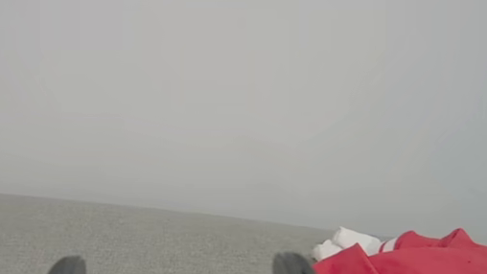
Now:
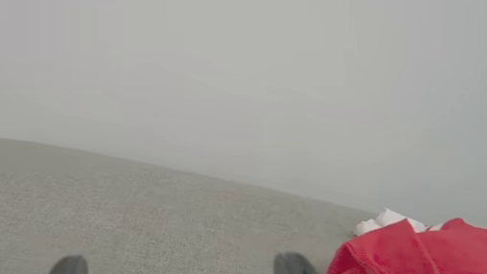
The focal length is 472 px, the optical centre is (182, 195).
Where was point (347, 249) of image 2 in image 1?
out of view
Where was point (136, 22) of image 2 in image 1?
[79, 63]
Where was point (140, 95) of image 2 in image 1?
[90, 135]
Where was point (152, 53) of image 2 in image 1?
[98, 92]
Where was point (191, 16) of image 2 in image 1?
[133, 54]
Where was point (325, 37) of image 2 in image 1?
[267, 64]
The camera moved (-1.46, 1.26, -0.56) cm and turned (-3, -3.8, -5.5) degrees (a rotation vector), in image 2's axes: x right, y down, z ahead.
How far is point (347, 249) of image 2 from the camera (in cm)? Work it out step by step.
In image 1: out of view, so can't triangulate
Estimated depth ≈ 31.7 cm
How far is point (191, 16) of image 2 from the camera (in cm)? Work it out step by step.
In image 1: (133, 54)
Lens distortion: small
Without the rotation = (133, 54) rotated by (3, 3.8, 5.5) degrees = (179, 25)
Shift in x = 179 - 191 = -12 px
Pixels from centre = 179 - 182 = -3 px
Depth = (focal length * move right - pixels from centre * move ahead) / shift = (472 * (-1.46) - (-3) * (-0.56)) / (-12) = (-689.12 - 1.68) / (-12) = -690.8 / (-12) = 57.6 cm
